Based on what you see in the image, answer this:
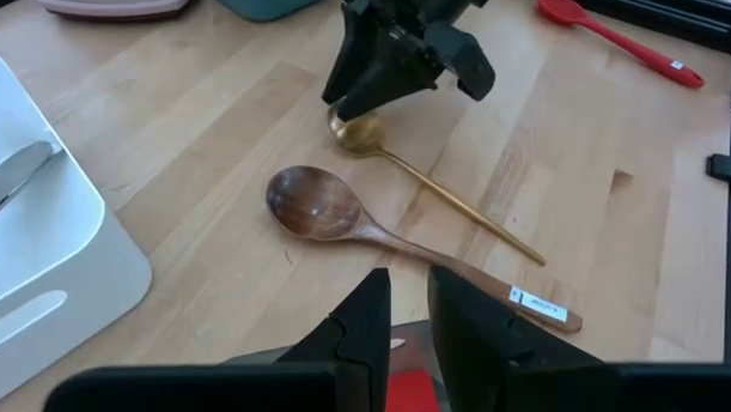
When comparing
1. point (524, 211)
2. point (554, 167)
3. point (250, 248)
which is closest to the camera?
point (250, 248)

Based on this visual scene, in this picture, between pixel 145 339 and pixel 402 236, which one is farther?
pixel 402 236

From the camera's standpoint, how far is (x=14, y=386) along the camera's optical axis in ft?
0.720

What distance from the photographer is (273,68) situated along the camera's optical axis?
1.273ft

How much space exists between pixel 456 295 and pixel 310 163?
0.255 meters

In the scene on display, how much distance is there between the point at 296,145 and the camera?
0.335 metres

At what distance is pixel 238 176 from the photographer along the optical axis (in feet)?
1.028

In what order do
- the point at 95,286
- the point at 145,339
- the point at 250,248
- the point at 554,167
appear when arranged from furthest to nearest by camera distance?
the point at 554,167, the point at 250,248, the point at 145,339, the point at 95,286

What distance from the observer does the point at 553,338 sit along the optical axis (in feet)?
0.212

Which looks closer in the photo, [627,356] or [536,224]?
[627,356]

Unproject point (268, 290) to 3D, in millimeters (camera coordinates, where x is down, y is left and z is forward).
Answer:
(57, 66, 262)

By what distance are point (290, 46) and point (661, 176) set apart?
1.229 ft

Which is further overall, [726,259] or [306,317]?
[726,259]

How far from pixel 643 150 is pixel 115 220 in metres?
0.422

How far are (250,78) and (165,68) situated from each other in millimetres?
84

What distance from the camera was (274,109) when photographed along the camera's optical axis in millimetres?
356

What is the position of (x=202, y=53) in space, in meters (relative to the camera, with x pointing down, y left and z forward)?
(-0.155, 0.166, 0.397)

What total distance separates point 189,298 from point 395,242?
0.475 feet

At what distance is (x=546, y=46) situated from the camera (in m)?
0.433

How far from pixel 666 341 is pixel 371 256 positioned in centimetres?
20.7

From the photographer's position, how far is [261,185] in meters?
0.310

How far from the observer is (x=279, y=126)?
0.345 metres

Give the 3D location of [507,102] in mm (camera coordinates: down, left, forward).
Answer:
(-101, -139, 378)
